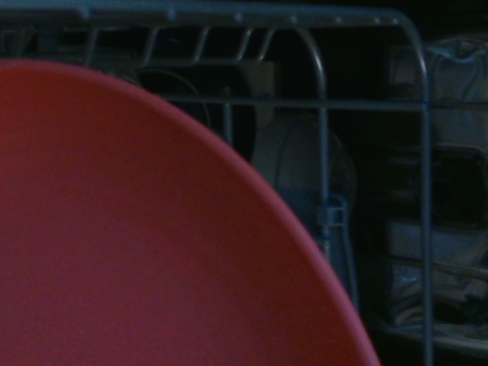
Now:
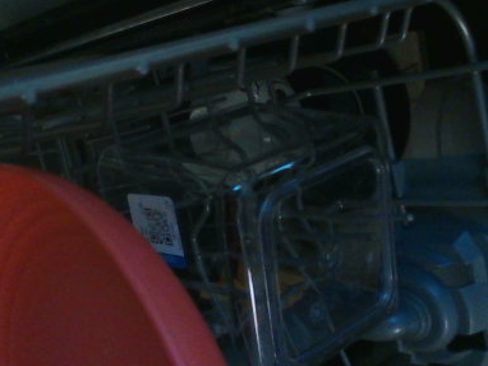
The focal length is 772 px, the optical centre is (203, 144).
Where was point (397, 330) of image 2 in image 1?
hidden
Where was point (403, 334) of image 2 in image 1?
hidden
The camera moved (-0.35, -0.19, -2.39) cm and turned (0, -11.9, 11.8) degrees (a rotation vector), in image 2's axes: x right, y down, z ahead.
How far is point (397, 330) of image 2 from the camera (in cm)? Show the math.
Match in image 1: hidden, so can't triangulate
Depth ≈ 45.8 cm
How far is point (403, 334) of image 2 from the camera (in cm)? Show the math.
Match in image 1: hidden, so can't triangulate
Depth ≈ 46.0 cm
